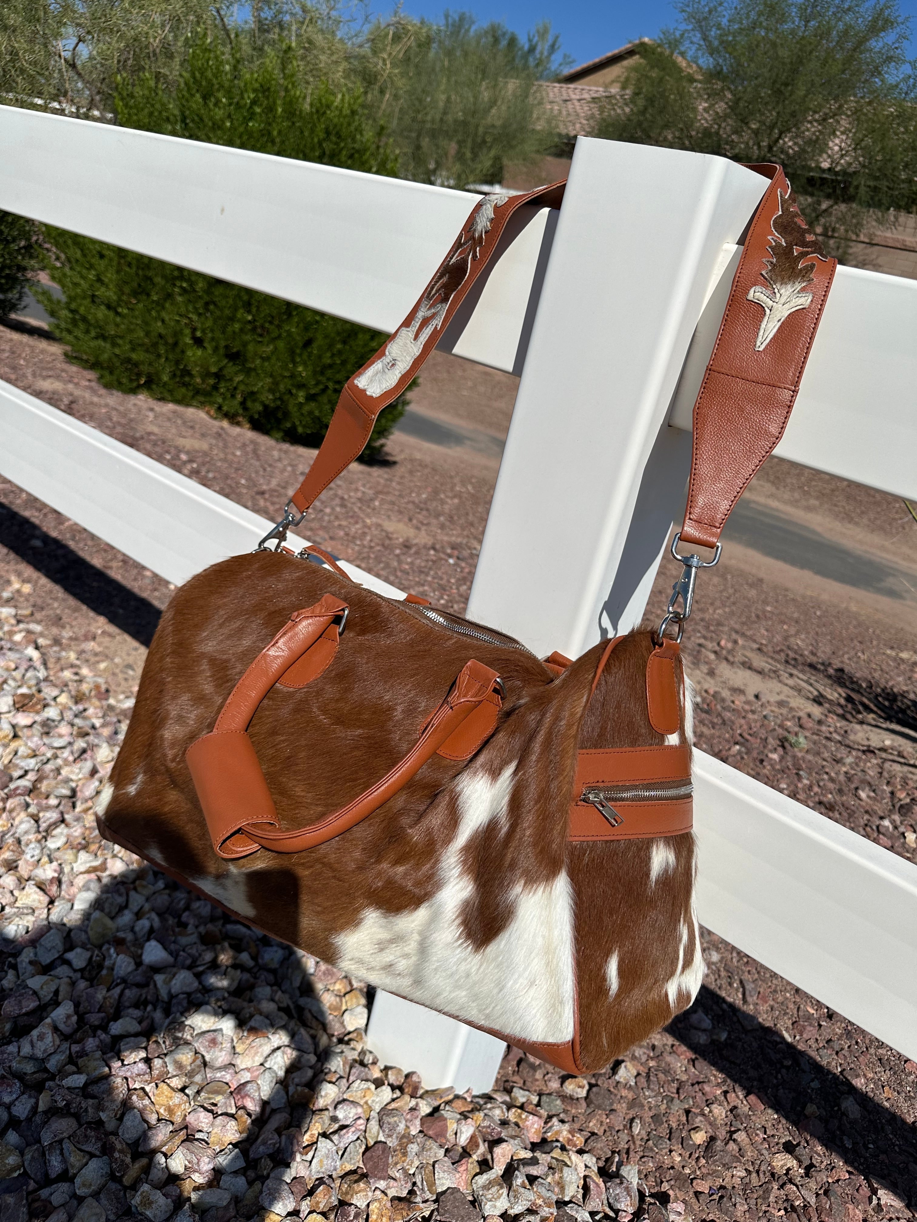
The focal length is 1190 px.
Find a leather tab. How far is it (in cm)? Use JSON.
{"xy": [230, 789], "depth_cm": 97.1}
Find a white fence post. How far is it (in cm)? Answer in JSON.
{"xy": [597, 425], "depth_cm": 99.6}
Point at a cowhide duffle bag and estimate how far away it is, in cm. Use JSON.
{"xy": [459, 729], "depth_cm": 93.2}
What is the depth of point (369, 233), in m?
1.176
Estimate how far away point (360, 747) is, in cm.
96.8
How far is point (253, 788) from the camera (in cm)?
97.4
